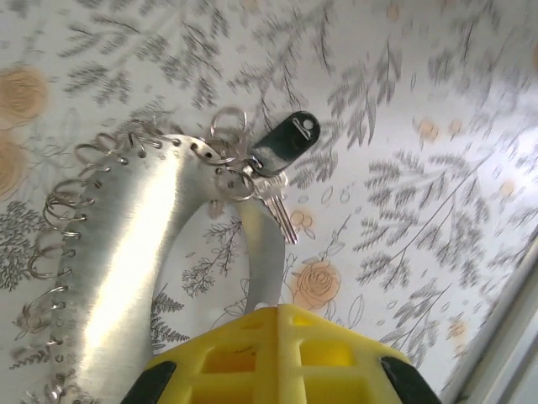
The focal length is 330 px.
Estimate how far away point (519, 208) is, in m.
0.216
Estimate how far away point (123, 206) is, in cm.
18.6
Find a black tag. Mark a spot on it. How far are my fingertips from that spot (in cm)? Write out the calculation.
Where the fingertips would meet: at (278, 322), depth ≈ 9.4 cm
Black tag: at (296, 135), depth ≈ 19.2 cm
Forward = object depth − fingertip depth = 19.2 − 9.4 = 9.8 cm
Right of the fingertips ≈ 1.3 cm
Down from the fingertips ≈ -7.4 cm
Total distance = √(forward² + right² + down²) = √(9.8² + 1.3² + (-7.4)²) = 12.3 cm
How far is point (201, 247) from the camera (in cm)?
19.2
